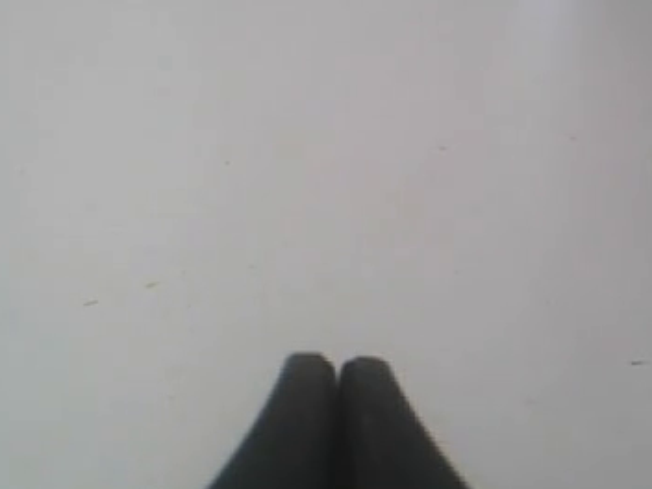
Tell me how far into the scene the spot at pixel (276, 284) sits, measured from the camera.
about 0.360 m
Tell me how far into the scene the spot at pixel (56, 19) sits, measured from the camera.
about 0.535 m
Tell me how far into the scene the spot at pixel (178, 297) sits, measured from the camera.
about 0.357 m
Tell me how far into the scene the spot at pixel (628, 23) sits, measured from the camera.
about 0.503 m
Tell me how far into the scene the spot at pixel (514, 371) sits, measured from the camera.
about 0.323 m
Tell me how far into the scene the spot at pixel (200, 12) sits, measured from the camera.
about 0.535 m
